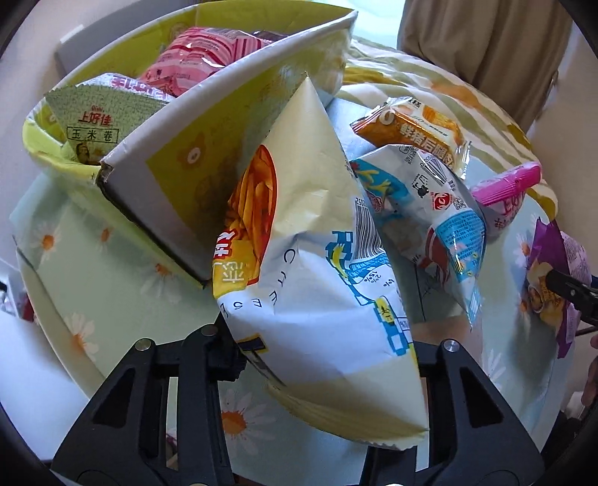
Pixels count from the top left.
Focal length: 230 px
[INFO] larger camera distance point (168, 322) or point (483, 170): Point (483, 170)
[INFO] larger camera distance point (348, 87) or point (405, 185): Point (348, 87)
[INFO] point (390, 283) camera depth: 0.07 metres
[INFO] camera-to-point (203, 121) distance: 0.07 metres
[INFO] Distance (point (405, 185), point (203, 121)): 0.10 metres
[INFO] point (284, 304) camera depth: 0.06 metres
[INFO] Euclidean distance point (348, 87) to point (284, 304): 0.62 metres
